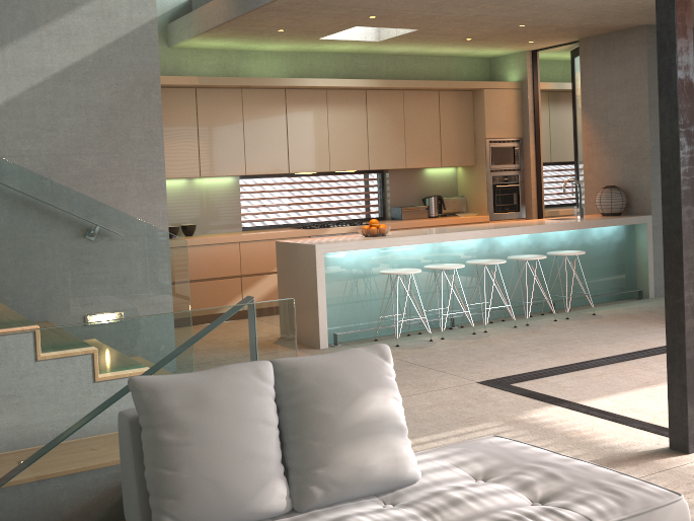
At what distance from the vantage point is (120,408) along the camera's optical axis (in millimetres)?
3385

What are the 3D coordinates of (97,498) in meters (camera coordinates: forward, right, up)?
(3.37, -0.92, -0.88)

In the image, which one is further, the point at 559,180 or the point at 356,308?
the point at 559,180

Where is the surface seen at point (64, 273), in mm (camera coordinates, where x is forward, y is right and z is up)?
(5328, -1675, -73)

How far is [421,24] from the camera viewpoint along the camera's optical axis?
8.85 m

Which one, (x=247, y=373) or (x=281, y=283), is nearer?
(x=247, y=373)

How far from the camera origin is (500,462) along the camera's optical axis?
334 cm

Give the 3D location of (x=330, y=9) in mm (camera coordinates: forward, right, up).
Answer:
(7823, -144, 2220)

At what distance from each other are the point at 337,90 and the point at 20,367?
24.6 feet

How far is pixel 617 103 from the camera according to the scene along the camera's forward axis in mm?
9932

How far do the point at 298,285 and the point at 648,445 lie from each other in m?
3.92

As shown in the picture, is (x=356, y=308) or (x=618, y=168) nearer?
(x=356, y=308)

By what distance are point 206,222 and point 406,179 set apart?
271 cm

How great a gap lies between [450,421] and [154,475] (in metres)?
2.88

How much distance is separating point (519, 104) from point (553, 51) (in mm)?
841

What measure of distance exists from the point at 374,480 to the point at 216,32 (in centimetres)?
663

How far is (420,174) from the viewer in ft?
37.2

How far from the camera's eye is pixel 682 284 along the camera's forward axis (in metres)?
4.47

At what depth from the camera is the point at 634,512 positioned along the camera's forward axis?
281cm

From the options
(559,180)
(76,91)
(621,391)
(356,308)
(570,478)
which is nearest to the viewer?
(570,478)

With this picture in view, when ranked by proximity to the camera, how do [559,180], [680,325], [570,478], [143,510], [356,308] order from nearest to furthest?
[143,510]
[570,478]
[680,325]
[356,308]
[559,180]

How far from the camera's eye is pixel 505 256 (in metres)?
8.90

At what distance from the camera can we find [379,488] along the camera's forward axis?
3072 mm
